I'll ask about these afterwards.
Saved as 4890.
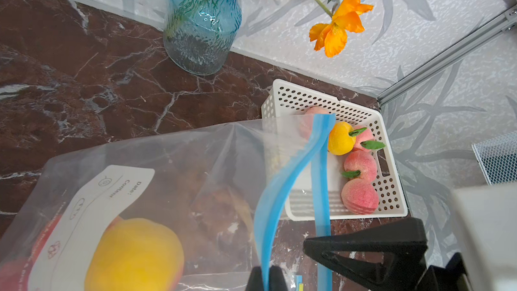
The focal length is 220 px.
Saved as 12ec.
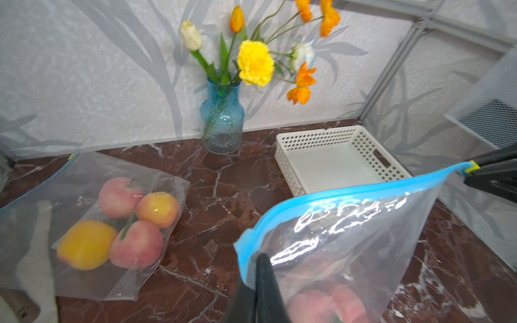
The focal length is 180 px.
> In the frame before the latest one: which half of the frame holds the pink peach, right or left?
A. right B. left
A
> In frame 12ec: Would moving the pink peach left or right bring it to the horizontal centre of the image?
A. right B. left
A
